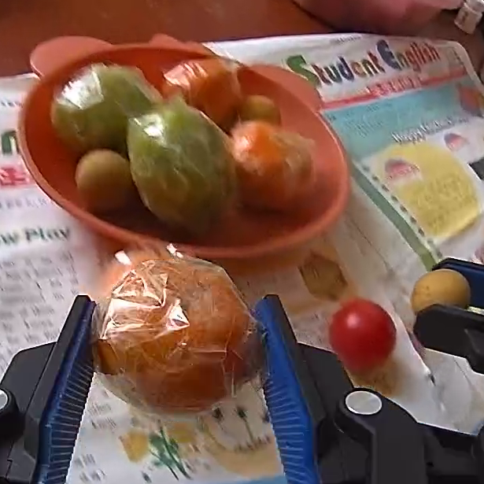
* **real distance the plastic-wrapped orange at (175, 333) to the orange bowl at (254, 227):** 12.8 cm
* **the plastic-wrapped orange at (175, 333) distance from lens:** 9.8 cm
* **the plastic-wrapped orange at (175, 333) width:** 3.5 cm
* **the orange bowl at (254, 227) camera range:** 22.0 cm
